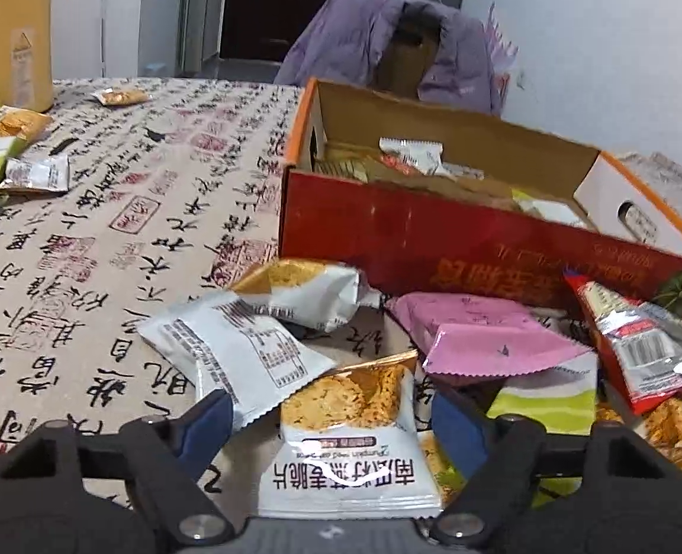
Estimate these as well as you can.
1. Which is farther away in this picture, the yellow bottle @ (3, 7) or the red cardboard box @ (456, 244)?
the yellow bottle
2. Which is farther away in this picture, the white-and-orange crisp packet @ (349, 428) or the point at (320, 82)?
the point at (320, 82)
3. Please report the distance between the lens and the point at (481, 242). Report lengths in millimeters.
around 232 millimeters
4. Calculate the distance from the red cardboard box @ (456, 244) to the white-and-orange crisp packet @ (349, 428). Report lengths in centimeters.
around 13 centimeters
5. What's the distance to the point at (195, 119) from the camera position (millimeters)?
around 454 millimeters
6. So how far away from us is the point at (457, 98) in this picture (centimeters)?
around 111 centimeters
